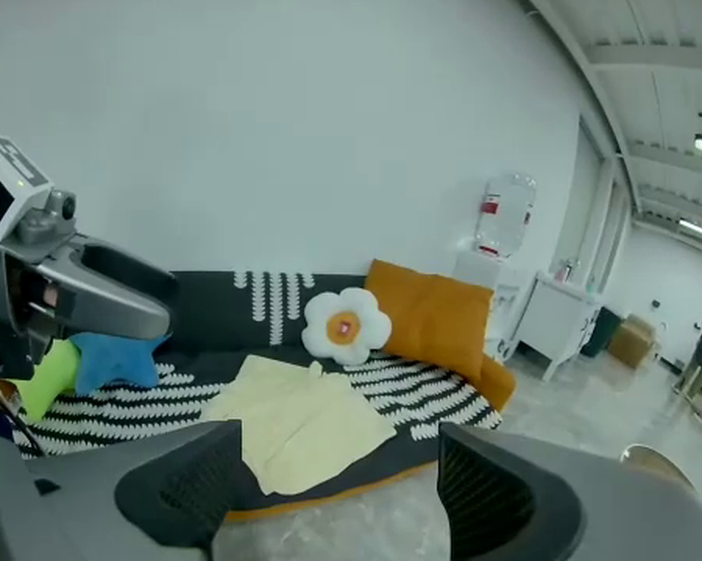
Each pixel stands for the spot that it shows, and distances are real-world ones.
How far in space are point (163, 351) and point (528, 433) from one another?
1.918m

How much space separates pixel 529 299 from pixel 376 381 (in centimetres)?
190.1

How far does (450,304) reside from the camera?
2.783 ft

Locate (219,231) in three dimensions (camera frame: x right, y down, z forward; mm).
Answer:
(-472, -188, 781)

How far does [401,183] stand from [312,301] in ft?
2.124

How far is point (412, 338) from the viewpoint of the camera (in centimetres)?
80.4

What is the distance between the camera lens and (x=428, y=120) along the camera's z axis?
971 millimetres

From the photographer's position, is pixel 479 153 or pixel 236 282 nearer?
pixel 236 282

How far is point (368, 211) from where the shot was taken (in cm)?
100.4

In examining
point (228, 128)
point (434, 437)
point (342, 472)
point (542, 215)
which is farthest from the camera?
point (542, 215)

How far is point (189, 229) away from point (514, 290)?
61.10 inches

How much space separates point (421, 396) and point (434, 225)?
82.5 centimetres

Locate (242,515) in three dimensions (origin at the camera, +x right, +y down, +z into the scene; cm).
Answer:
(-23.3, 50.9, 33.5)

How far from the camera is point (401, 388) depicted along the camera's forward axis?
745 mm

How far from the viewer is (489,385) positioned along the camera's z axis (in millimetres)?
686

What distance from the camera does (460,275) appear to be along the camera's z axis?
50.43 inches

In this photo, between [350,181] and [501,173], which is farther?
[501,173]

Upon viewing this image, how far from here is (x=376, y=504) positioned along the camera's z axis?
639mm

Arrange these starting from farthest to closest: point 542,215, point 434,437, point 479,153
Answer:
point 542,215, point 479,153, point 434,437

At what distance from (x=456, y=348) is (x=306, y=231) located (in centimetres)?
70.1

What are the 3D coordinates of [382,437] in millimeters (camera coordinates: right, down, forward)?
(93, 421, 554)

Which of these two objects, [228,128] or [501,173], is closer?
[228,128]

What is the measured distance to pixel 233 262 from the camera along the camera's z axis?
83.6 cm
